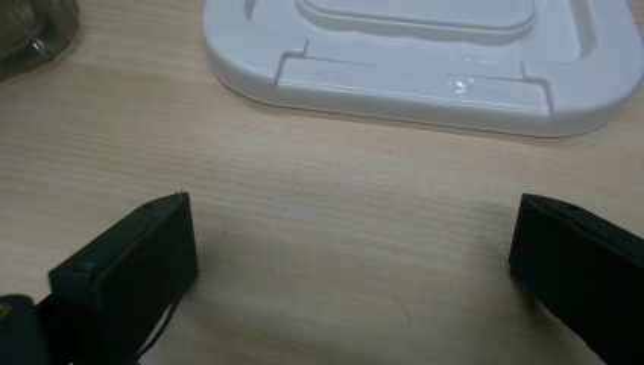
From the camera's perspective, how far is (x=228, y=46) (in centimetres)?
11.9

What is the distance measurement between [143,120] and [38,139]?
3.7cm

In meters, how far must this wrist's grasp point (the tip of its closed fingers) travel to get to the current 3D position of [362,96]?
0.036

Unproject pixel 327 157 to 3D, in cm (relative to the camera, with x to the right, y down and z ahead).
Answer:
(0.2, -0.8, 11.3)

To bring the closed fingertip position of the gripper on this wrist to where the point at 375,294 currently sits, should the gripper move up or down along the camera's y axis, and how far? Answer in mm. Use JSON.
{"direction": "down", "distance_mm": 25}

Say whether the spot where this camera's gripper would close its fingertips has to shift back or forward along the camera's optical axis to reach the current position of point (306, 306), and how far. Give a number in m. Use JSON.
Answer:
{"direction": "back", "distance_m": 0.021}

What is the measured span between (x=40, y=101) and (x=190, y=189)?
75 mm

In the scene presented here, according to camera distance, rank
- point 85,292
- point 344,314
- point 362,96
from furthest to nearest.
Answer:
1. point 362,96
2. point 344,314
3. point 85,292

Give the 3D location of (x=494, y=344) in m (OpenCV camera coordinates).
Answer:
(0.046, 0.043, 0.086)

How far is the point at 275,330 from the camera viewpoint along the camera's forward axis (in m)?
0.088

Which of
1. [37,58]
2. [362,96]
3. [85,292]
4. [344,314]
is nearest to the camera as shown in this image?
[85,292]

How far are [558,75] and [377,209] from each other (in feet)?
0.258

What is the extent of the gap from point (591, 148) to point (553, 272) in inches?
2.73

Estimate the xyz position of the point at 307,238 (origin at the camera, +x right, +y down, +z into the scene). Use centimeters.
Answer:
(-0.4, 1.7, 10.0)

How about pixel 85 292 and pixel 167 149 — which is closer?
pixel 85 292

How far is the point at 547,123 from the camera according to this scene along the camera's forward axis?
0.110 metres

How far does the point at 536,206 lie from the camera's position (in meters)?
0.073

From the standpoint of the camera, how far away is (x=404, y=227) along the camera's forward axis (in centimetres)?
10.1

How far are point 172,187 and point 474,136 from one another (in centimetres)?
10.5

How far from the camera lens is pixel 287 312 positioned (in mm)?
90

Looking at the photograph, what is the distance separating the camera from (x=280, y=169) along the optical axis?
0.111m

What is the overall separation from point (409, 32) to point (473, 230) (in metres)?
0.080

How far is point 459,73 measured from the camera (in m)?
0.119

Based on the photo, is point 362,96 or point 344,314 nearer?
point 344,314

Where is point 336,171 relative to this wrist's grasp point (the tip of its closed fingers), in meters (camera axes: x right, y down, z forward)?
(-0.004, -0.010, -0.002)

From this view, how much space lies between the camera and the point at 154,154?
0.114 m

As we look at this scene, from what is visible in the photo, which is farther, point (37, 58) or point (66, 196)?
point (37, 58)
